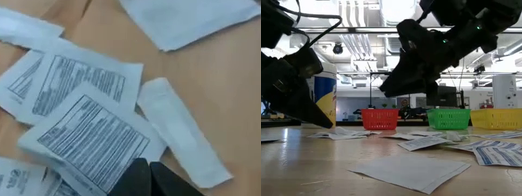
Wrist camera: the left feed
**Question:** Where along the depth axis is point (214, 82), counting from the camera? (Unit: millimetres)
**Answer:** 164 mm

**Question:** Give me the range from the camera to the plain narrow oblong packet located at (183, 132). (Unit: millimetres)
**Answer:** 142 mm

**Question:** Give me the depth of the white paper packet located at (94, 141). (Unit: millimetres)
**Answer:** 131 mm

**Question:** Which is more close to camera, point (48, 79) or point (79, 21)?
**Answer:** Point (48, 79)

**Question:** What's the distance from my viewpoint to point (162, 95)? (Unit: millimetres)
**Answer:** 153 mm

